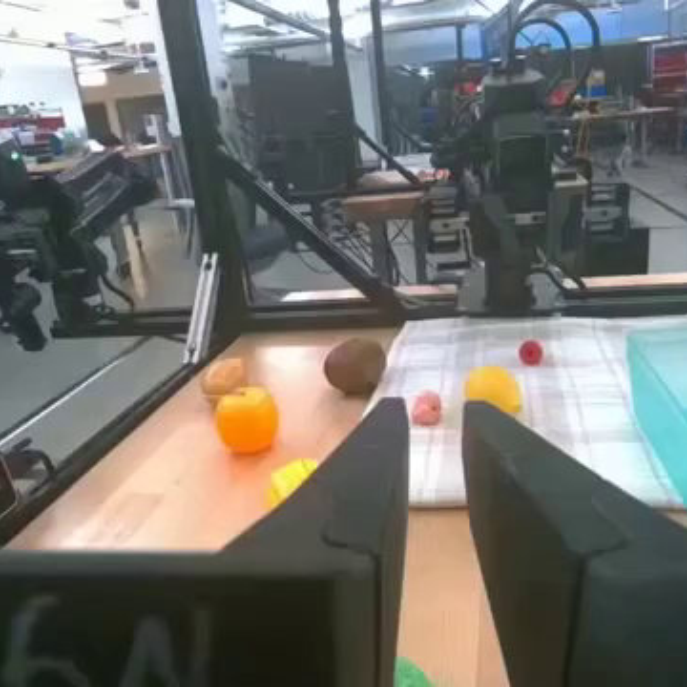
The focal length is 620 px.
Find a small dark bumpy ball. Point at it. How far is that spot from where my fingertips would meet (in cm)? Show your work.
Where the fingertips would meet: at (435, 445), depth ~ 10.9 cm
Small dark bumpy ball: at (353, 365), depth ~ 59.0 cm
Forward = object depth - fingertip depth = 59.0 - 10.9 = 48.1 cm
Right of the fingertips ~ -3.0 cm
Down from the fingertips ~ 0.6 cm
Total distance = sqrt(forward**2 + right**2 + down**2) = sqrt(48.1**2 + (-3.0)**2 + 0.6**2) = 48.2 cm
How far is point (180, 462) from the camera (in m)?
0.512
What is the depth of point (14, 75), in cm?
425.5
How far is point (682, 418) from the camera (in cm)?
35.9
